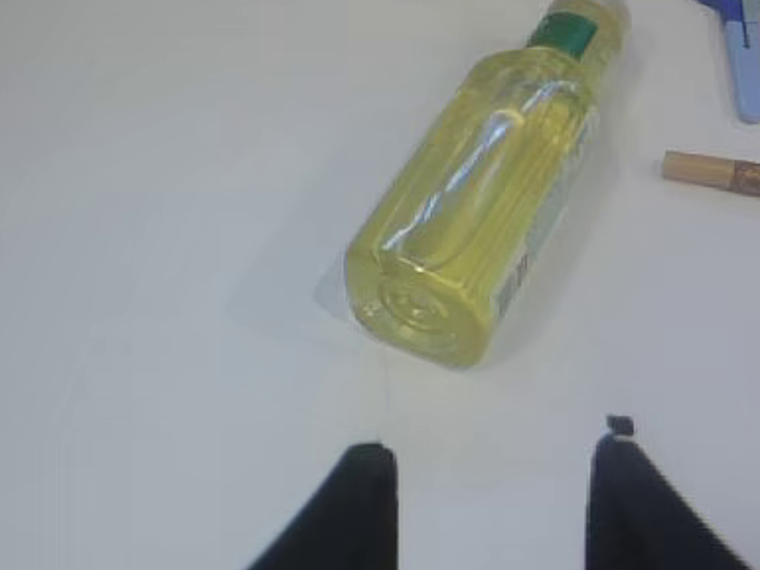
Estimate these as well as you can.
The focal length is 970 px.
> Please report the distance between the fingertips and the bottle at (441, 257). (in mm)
242 mm.
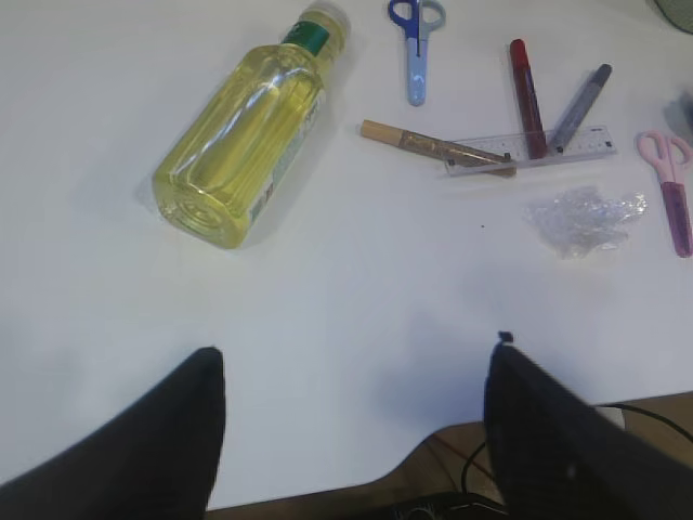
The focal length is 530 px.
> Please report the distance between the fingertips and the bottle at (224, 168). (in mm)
224 mm.
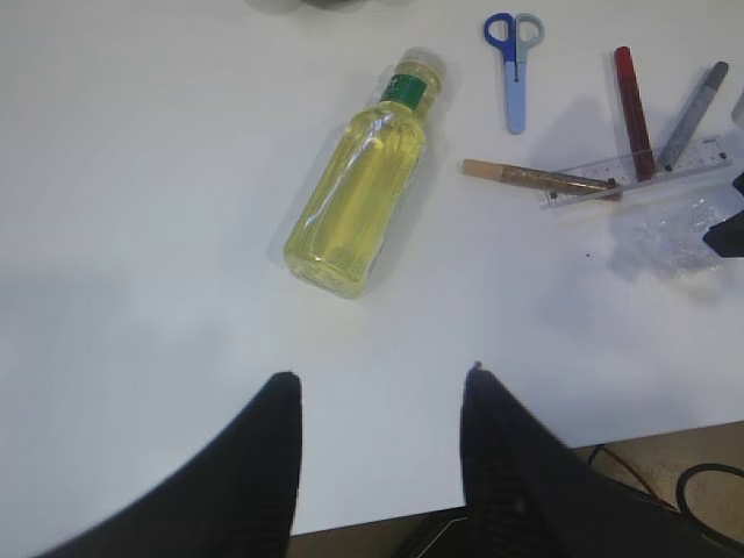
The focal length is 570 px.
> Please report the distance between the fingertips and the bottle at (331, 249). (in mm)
269 mm.
